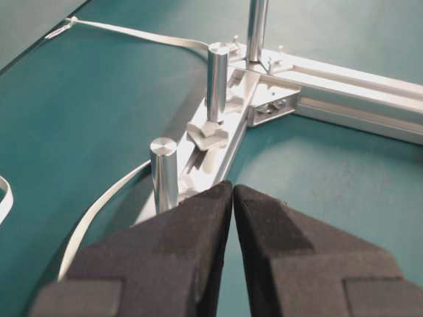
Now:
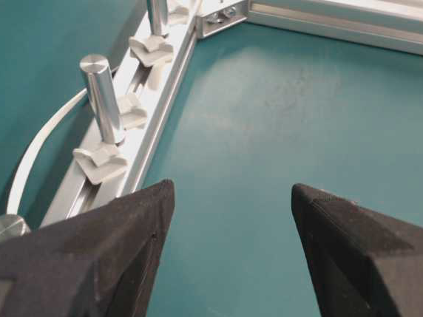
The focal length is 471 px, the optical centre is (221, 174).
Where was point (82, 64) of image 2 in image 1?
[153, 146]
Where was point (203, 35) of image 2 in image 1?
[253, 123]
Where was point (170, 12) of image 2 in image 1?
[227, 101]
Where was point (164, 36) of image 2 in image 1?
[219, 123]
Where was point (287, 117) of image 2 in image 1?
[334, 208]
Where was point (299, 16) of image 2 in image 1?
[346, 112]
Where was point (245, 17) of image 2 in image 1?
[293, 109]
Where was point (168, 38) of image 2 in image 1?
[222, 125]
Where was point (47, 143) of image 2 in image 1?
[97, 217]
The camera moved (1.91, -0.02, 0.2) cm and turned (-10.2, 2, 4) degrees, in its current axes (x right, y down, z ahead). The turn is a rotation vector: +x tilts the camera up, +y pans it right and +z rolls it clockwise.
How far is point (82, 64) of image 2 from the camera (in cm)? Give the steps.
In image 1: (153, 146)
Lens distortion: small
Corrected for the turn = (153, 146) rotated by (10.2, -2, -4) degrees = (129, 65)
Disparity in x = 129 − 82 = 47 px
Pixels from centre = 129 − 221 = -92 px
Depth = (focal length × move right − pixels from centre × move ahead) ÷ disparity = (471 × 1.91 − (-92) × 0.2) ÷ 47 = (899.61 − (-18.4)) ÷ 47 = 918.01 ÷ 47 = 19.5 cm
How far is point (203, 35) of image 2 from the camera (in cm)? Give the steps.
In image 1: (253, 123)
Lens distortion: small
Corrected for the turn = (253, 123) rotated by (10.2, -2, -4) degrees = (231, 34)
Disparity in x = 231 − 203 = 28 px
Pixels from centre = 231 − 221 = 10 px
Depth = (focal length × move right − pixels from centre × move ahead) ÷ disparity = (471 × 1.91 − 10 × 0.2) ÷ 28 = (899.61 − 2) ÷ 28 = 897.61 ÷ 28 = 32.1 cm
